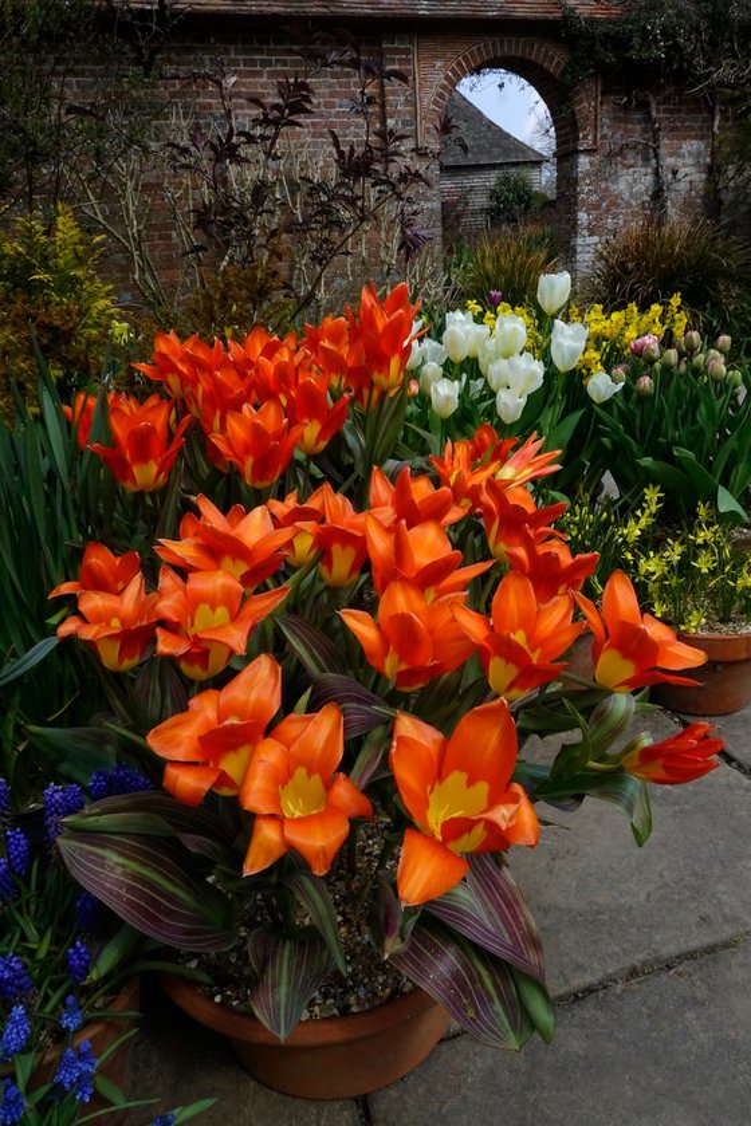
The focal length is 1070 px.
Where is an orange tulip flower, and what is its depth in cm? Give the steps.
Location: (457, 796)
Edges: (431, 898), (479, 708)
Span in pixels = √((479 − 431)² + (898 − 708)²) = 196 px
Real span ≈ 16.4 cm
Depth = focal length × real span ÷ span in pixels = 1070 × 16.4 ÷ 196 = 89.5 cm
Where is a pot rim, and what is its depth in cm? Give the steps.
Location: (305, 1028)
Edges: (165, 991), (436, 1004)
Span in pixels = √((436 − 165)² + (1004 − 991)²) = 271 px
Real span ≈ 30.1 cm
Depth = focal length × real span ÷ span in pixels = 1070 × 30.1 ÷ 271 = 118.8 cm
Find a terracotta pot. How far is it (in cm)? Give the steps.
Location: (325, 1043)
Edges: (169, 995), (432, 1048)
Span in pixels = √((432 − 169)² + (1048 − 995)²) = 268 px
Real span ≈ 30.9 cm
Depth = focal length × real span ÷ span in pixels = 1070 × 30.9 ÷ 268 = 123.4 cm
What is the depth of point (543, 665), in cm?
95.7
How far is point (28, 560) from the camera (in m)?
1.448
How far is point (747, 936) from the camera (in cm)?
149.0
